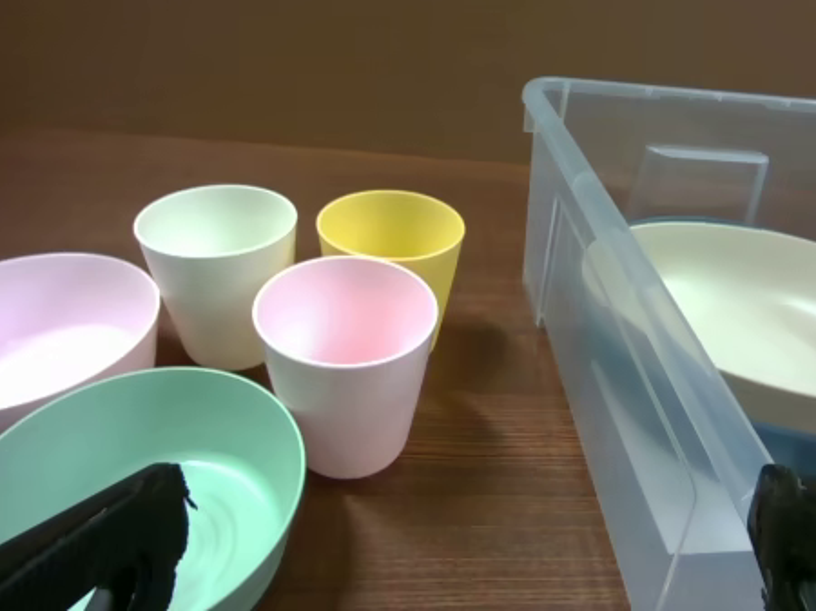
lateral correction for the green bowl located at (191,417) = Left
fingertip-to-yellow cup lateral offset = Left: 4.9 centimeters
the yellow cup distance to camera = 34.0 centimeters
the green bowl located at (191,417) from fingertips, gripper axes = Left: 12.6 centimeters; down: 9.6 centimeters; forward: 13.8 centimeters
